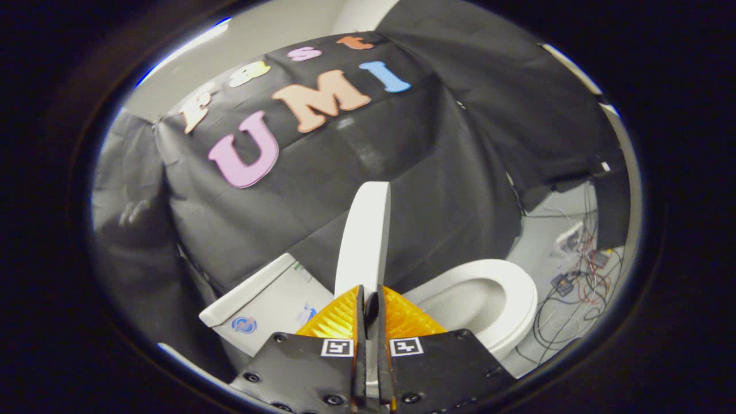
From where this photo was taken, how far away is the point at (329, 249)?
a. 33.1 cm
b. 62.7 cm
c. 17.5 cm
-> b. 62.7 cm
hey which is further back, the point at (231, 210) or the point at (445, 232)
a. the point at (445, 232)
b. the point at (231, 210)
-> a. the point at (445, 232)
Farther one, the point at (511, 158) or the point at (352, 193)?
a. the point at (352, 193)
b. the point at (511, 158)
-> b. the point at (511, 158)
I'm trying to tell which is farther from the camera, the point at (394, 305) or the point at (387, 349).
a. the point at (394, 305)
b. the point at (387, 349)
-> a. the point at (394, 305)
